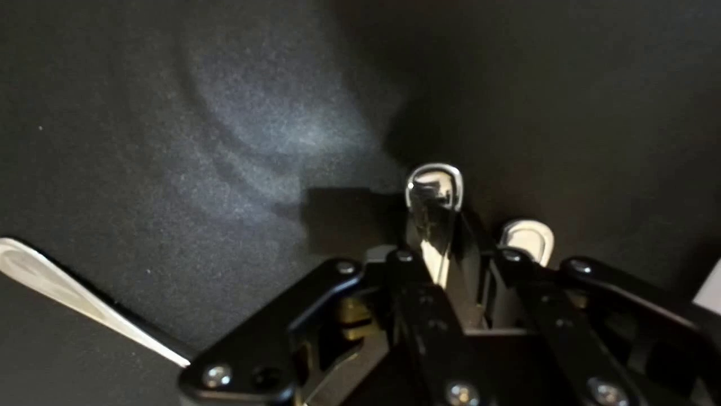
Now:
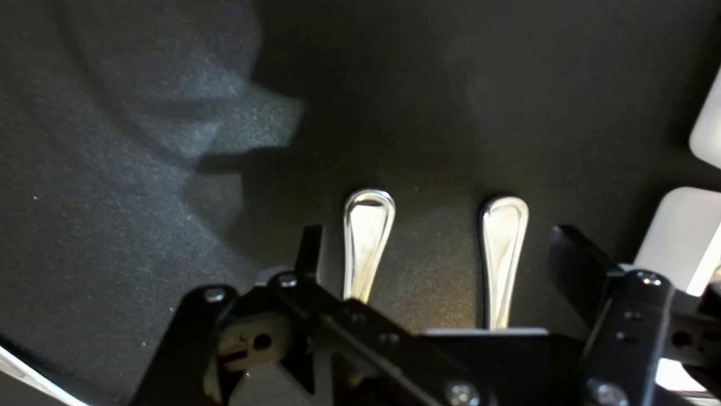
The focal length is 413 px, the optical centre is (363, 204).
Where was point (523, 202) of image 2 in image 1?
[548, 229]
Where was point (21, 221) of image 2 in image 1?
[24, 149]
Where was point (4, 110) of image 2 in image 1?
[29, 36]
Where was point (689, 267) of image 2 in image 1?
out of view
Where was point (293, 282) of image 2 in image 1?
on the gripper
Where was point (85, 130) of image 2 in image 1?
[99, 68]
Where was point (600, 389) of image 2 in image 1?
on the gripper
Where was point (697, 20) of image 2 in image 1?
out of view
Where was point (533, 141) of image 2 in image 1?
[569, 163]
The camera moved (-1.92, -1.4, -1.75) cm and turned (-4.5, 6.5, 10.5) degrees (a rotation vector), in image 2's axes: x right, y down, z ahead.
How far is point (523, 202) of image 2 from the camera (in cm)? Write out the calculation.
In image 1: (548, 229)
Lens distortion: small
Without the rotation = (548, 229) rotated by (4.5, -6.5, -10.5) degrees = (493, 168)
Disparity in y = 168 - 202 = -34 px
Pixels from centre = 168 - 204 = -36 px
Depth = (focal length * move down - pixels from centre * move ahead) / disparity = (413 * (-1.4) - (-36) * (-1.75)) / (-34) = (-578.2 - 63) / (-34) = -641.2 / (-34) = 18.9 cm
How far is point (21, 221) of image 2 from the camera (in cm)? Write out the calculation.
In image 1: (24, 149)
Lens distortion: small
Without the rotation = (24, 149) rotated by (4.5, -6.5, -10.5) degrees = (-74, 183)
Disparity in x = -74 - 21 = -95 px
Pixels from centre = -74 - 363 = -437 px
Depth = (focal length * move right - pixels from centre * move ahead) / disparity = (413 * (-1.92) - (-437) * (-1.75)) / (-95) = (-792.96 - 764.75) / (-95) = -1557.71 / (-95) = 16.4 cm
